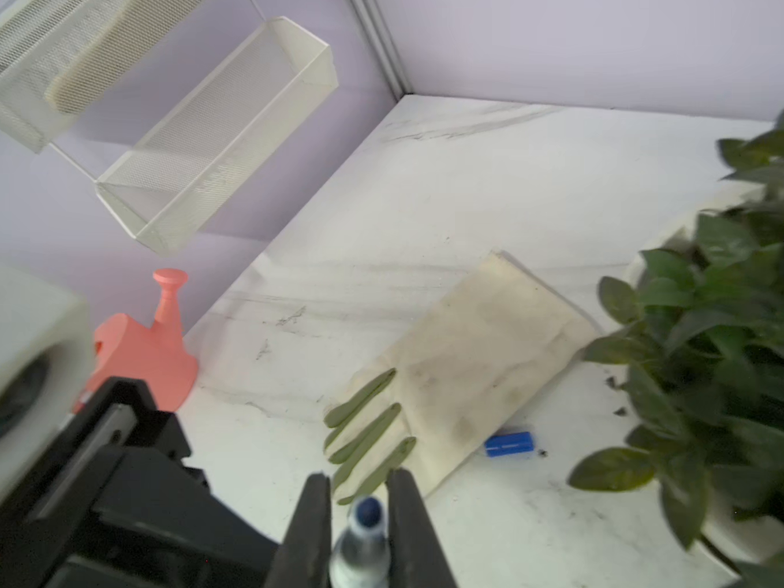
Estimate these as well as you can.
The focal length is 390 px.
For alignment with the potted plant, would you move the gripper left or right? right
